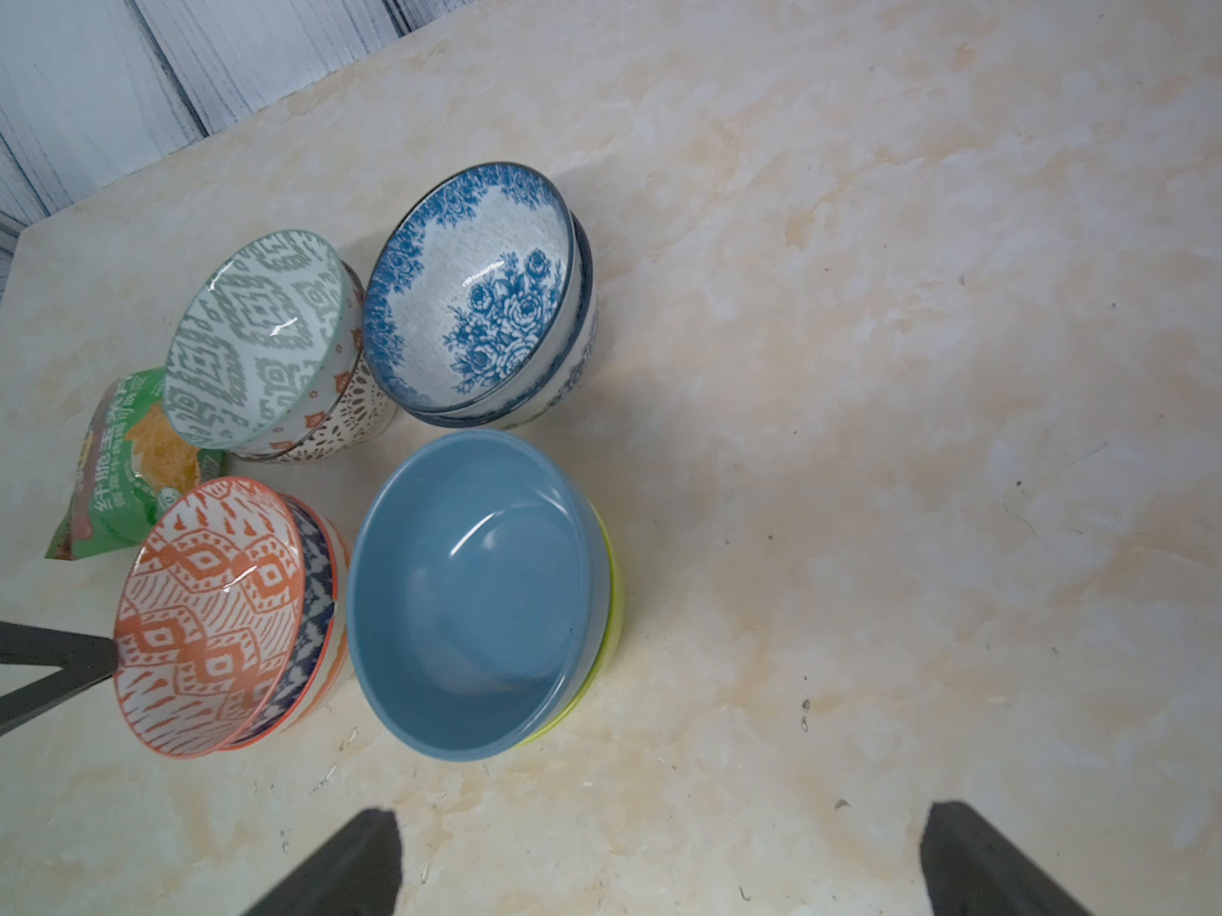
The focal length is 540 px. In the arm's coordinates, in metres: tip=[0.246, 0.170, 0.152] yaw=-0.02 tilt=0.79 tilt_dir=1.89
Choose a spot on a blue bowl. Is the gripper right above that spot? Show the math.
Blue bowl: pixel (481, 578)
Going straight down, the gripper lands at: (765, 721)
Offset right in the image ≈ -0.122 m
Offset up in the image ≈ 0.057 m
Image right, in the arm's axes = (cos(yaw), sin(yaw)) = (cos(-0.02), sin(-0.02)) = (1.000, -0.020)
Image up, in the arm's axes = (-sin(yaw), cos(yaw)) = (0.020, 1.000)
Move = offset right × image right + offset up × image up = -0.122 × (1.000, -0.020) + 0.057 × (0.020, 1.000) = (-0.121, 0.059) m
Goal = tip + move = (0.246, 0.170) + (-0.121, 0.059) = (0.125, 0.229) m
Length of the move = √((-0.121)² + 0.059²) = 0.135 m
Lined up (within 0.02 m)? 0.135 ≥ 0.02, so no
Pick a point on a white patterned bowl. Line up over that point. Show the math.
White patterned bowl: pixel (470, 291)
Going straight down, the gripper lands at: (765, 721)
Offset right in the image ≈ -0.146 m
Offset up in the image ≈ 0.204 m
Image right, in the arm's axes = (cos(yaw), sin(yaw)) = (cos(-0.02), sin(-0.02)) = (1.000, -0.020)
Image up, in the arm's axes = (-sin(yaw), cos(yaw)) = (0.020, 1.000)
Move = offset right × image right + offset up × image up = -0.146 × (1.000, -0.020) + 0.204 × (0.020, 1.000) = (-0.142, 0.207) m
Goal = tip + move = (0.246, 0.170) + (-0.142, 0.207) = (0.104, 0.377) m
Length of the move = √((-0.142)² + 0.207²) = 0.251 m
Lined up before the move (within 0.02 m)? 0.251 ≥ 0.02, so no
